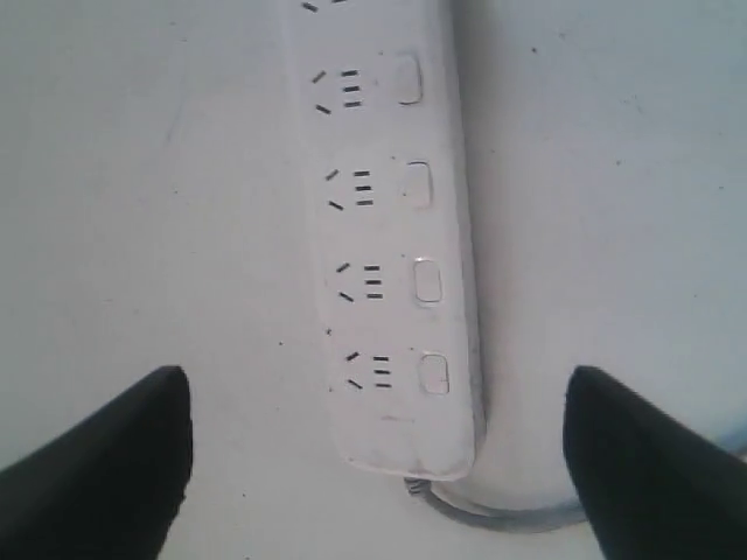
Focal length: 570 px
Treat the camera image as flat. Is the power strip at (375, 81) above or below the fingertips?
Above
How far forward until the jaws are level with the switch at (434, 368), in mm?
About 111 mm
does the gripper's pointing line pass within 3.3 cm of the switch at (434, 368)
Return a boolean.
False
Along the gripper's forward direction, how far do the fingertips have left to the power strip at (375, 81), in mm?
About 141 mm
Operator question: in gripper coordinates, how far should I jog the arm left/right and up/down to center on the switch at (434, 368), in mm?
Right: 25 mm / down: 59 mm
